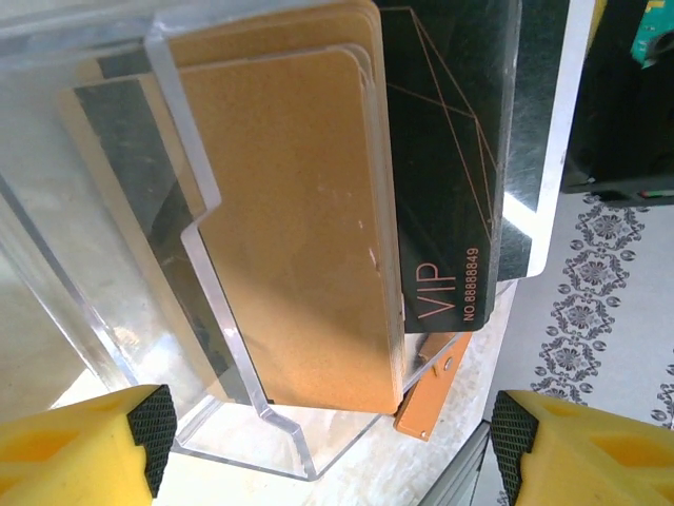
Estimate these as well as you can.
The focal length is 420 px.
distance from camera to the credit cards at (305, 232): 8 cm
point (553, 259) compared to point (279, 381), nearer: point (279, 381)
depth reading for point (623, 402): 51 cm
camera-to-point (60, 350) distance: 9 cm
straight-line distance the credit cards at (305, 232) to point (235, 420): 10 cm
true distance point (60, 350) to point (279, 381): 5 cm
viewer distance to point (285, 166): 7 cm
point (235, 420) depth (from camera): 14 cm
